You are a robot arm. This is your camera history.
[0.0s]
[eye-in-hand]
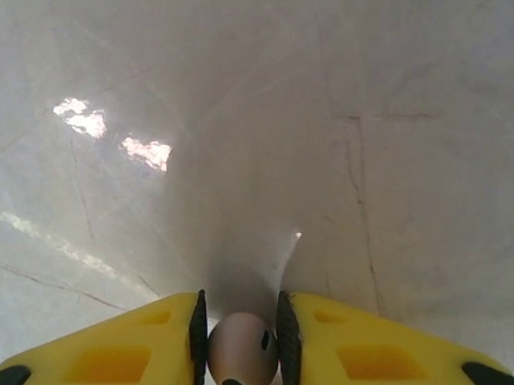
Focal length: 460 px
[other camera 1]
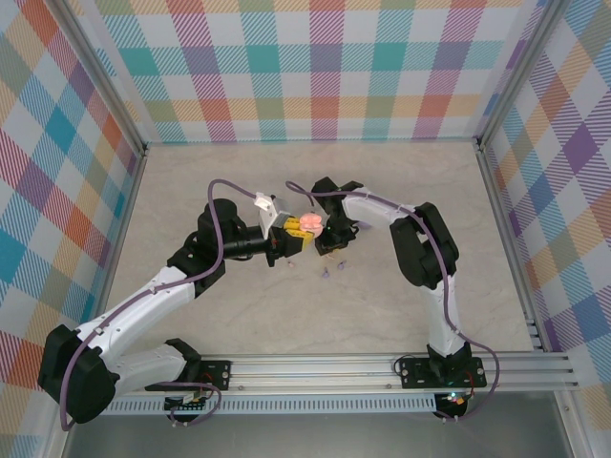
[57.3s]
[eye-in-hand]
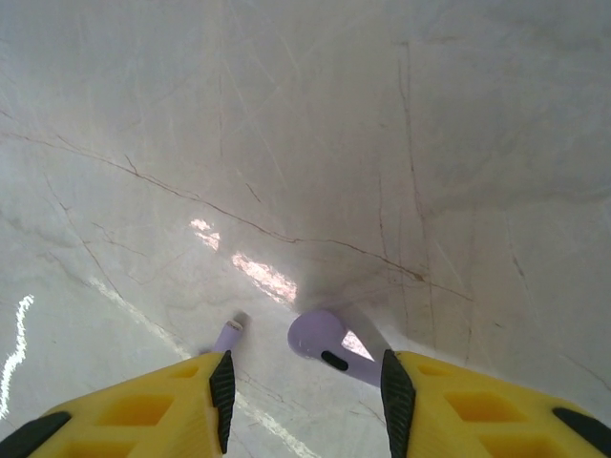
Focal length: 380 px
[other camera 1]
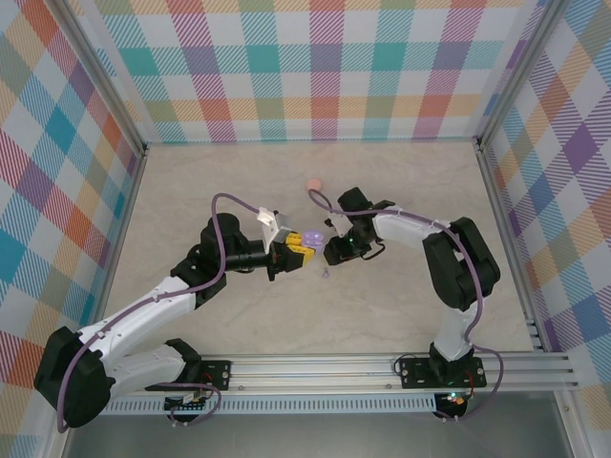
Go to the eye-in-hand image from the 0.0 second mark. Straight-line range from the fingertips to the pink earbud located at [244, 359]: 1.0 cm.
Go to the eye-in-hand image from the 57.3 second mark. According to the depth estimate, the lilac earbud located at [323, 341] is 11.3 cm from the camera.
